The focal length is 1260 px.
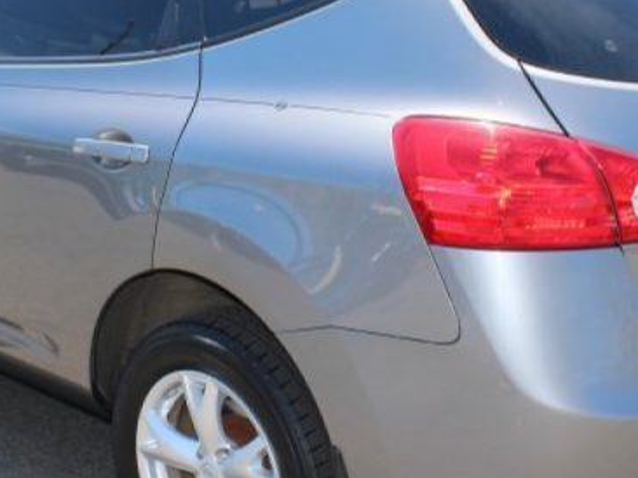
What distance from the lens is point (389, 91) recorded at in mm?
2745

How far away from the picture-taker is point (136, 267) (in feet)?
10.4

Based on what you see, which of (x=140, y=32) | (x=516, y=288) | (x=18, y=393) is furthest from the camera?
(x=18, y=393)

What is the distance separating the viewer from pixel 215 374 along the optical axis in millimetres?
2975

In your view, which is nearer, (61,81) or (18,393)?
(61,81)

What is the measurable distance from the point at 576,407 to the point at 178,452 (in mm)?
1062

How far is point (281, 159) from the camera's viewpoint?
2849 millimetres

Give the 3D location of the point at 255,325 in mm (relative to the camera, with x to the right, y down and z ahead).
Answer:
(-148, 200, 2935)

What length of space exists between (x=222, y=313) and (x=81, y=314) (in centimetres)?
57

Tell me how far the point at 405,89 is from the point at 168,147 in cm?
66

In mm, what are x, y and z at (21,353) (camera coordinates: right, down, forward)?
(-872, 336, 3666)

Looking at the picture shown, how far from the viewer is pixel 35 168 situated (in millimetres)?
3418

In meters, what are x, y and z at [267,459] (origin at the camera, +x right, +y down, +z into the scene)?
(-0.12, 0.52, 2.98)

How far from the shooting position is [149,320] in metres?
3.33

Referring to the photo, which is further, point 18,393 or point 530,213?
point 18,393

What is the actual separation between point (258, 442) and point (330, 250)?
529 millimetres

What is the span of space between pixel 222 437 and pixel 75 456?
1.23 meters

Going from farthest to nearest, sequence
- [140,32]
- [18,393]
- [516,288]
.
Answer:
[18,393] → [140,32] → [516,288]

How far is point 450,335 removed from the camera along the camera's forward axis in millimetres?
2589

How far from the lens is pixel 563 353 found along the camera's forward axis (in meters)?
2.56

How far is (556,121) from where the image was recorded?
2.62 metres

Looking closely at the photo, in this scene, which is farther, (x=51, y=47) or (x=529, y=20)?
(x=51, y=47)

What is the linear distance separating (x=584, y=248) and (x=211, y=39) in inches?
43.4
